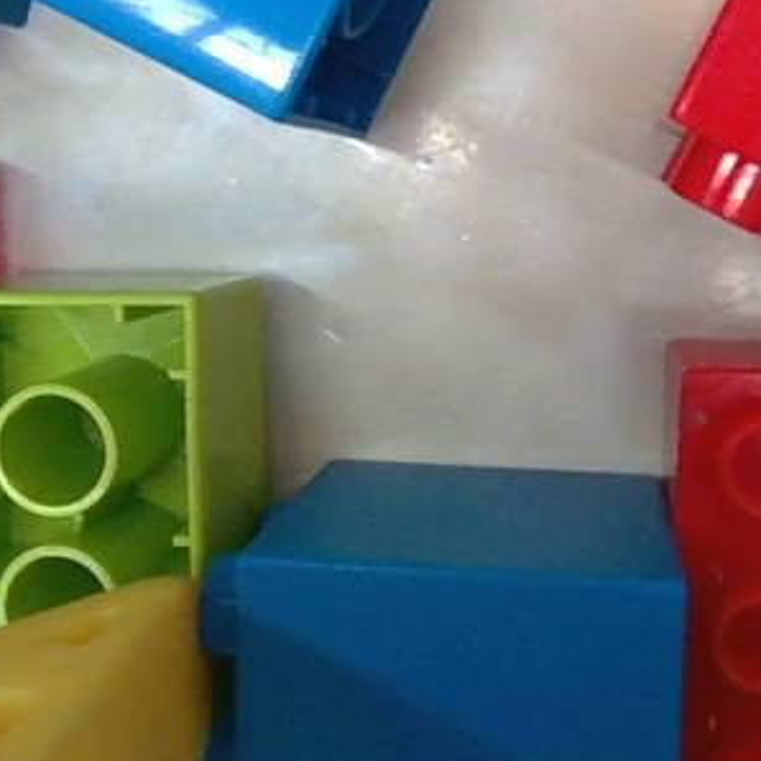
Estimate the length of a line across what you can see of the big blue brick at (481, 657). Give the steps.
Actual size ≈ 3.8 cm
Endpoints: (233, 657), (680, 657)
Size in the image = 680 - 233 = 447 px
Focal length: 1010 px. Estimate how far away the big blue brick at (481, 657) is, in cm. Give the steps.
Distance = focal length × actual size / size in the image = 1010 × 3.8 / 447 = 8.6 cm
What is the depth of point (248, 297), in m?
0.112
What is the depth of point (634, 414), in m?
0.113
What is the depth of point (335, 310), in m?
0.115
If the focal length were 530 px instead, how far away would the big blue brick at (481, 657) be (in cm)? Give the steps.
Distance = focal length × actual size / size in the image = 530 × 3.8 / 447 = 4.5 cm
